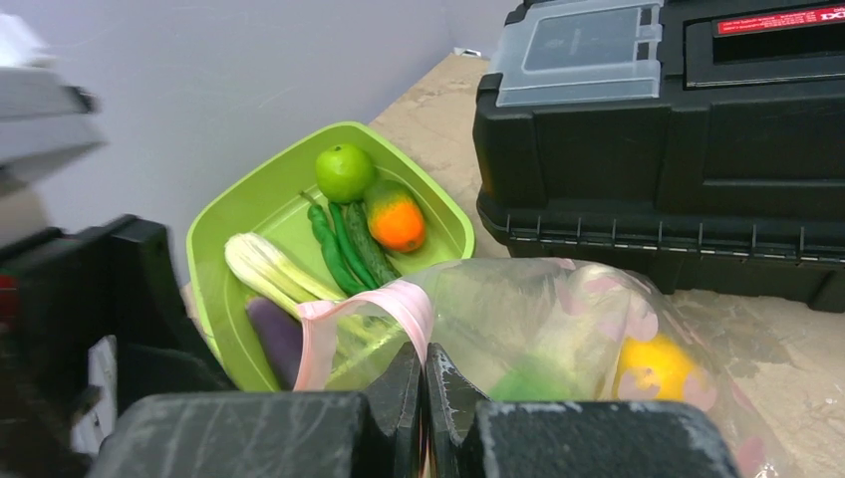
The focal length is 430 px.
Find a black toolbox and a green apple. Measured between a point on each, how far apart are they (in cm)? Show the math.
Black toolbox: at (698, 129), depth ≈ 25.2 cm
Green apple: at (346, 171), depth ≈ 56.2 cm
Offset across the image ≈ 26.8 cm
Depth offset = 56.2 - 25.2 = 31.0 cm
Total distance = sqrt(offset across the image^2 + depth offset^2) = sqrt(26.8^2 + 31.0^2) = 41.0 cm
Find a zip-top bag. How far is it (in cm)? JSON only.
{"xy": [543, 324], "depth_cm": 27.4}
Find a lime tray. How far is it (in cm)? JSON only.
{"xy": [214, 224], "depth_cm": 57.9}
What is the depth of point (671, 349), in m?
0.292
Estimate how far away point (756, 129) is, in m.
0.242
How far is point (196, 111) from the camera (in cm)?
56.5
